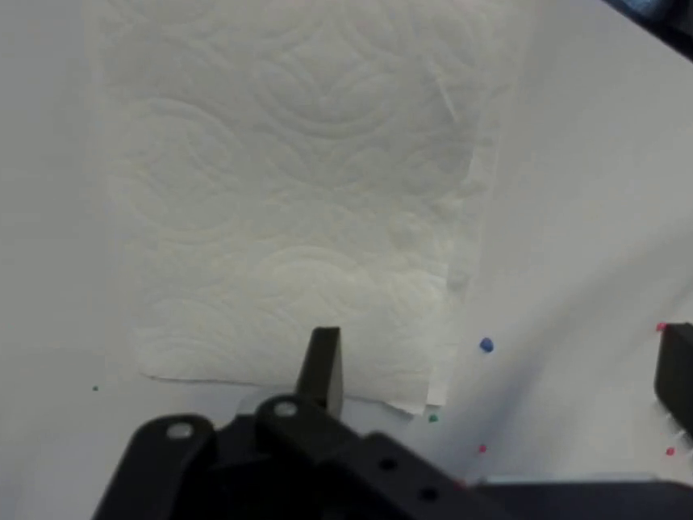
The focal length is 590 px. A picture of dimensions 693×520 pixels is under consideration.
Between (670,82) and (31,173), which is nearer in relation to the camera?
(670,82)

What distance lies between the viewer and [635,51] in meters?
0.20

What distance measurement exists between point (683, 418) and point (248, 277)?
0.17m

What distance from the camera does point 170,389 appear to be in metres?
0.29

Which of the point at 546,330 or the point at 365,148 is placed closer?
the point at 365,148

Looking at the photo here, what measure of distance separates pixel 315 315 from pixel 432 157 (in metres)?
0.09

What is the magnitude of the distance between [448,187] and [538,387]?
10.7cm

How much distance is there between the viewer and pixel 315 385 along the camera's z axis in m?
0.13

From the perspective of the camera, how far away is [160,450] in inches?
4.06

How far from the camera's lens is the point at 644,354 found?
0.820 ft

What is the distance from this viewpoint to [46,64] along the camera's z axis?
22.5 centimetres

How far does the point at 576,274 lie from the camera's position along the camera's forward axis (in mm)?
236

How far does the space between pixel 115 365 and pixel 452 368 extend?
0.16 metres

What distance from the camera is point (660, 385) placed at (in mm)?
153

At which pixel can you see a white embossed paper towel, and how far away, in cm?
(307, 183), 23.3 cm

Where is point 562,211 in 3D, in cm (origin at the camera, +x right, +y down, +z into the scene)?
(8.4, -1.9, 22.5)

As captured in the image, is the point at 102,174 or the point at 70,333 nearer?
the point at 102,174

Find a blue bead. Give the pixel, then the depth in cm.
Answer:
(487, 345), 25.8 cm

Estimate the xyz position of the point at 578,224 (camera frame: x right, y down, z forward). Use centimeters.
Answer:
(9.1, -1.4, 22.6)
